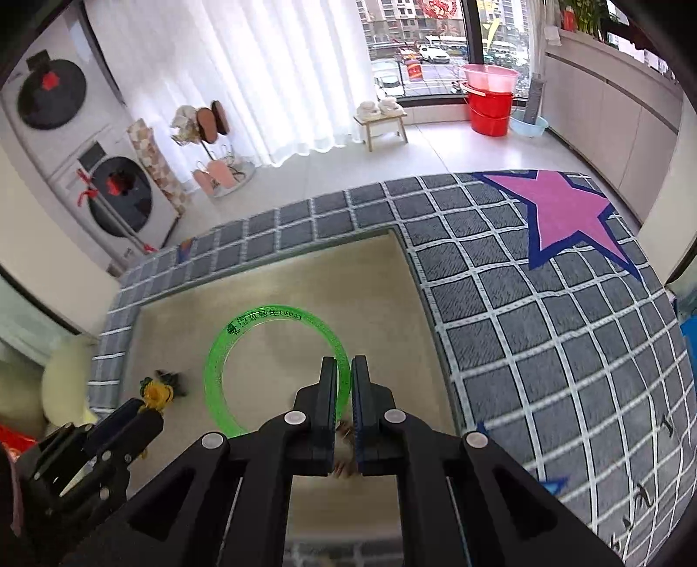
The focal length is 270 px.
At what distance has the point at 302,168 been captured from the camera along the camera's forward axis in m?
1.462

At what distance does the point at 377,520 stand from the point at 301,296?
0.183 metres

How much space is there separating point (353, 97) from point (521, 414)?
169.7 cm

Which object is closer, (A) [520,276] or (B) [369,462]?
(B) [369,462]

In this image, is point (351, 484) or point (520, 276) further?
point (520, 276)

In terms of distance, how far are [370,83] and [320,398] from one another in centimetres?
170.5

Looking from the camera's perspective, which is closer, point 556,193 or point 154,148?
point 556,193

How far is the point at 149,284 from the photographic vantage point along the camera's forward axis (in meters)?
0.314

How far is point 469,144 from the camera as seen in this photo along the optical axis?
49.34 inches

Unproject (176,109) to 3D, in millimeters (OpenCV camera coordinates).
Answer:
(-1068, -1220, 1164)

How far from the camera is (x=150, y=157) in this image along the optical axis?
1.181 metres

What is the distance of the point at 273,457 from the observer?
6.1 centimetres

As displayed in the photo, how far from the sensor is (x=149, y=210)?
1271 mm

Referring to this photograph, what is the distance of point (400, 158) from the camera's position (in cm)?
129.0

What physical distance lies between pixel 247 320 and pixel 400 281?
128 mm

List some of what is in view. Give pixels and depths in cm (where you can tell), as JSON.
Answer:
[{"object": "tray", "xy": [392, 271], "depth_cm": 21.8}, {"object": "hair tie", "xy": [156, 394]}]

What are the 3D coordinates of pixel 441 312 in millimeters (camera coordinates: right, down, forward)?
(76, 11, 194)

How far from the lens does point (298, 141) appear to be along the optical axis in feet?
4.920
